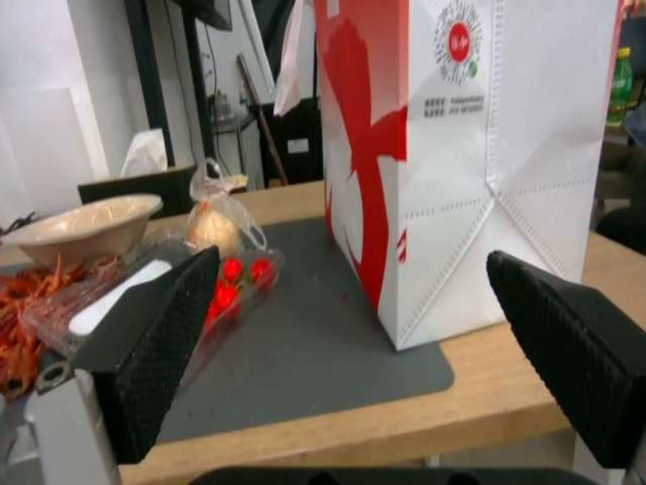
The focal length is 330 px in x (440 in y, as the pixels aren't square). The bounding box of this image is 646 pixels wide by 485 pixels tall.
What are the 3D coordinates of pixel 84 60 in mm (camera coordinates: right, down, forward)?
(-549, -314, 741)

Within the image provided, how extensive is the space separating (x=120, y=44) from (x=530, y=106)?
3.254 ft

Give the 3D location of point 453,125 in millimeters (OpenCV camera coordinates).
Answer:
(101, -69, 253)

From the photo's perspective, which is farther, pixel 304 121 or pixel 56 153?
pixel 304 121

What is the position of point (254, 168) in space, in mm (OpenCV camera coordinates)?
(-529, -431, 2492)

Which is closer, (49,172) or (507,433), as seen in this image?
(507,433)

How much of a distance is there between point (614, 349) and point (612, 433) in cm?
1.4

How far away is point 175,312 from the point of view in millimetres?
90

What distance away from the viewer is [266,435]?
0.803 feet

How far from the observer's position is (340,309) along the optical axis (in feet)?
1.20

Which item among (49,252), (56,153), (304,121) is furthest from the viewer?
(304,121)

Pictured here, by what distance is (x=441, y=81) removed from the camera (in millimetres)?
242

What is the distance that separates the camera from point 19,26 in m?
0.70

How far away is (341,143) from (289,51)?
8.6 centimetres

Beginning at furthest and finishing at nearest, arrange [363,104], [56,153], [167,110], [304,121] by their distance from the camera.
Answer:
[304,121] → [167,110] → [56,153] → [363,104]

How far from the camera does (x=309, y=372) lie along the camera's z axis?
29.2 cm

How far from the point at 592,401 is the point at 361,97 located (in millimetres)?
247

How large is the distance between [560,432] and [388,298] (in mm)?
146

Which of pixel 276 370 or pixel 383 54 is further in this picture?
pixel 276 370

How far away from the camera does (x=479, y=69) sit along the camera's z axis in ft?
0.81

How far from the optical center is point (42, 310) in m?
0.36

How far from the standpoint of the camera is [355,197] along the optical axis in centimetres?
33.4

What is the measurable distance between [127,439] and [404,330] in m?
0.25
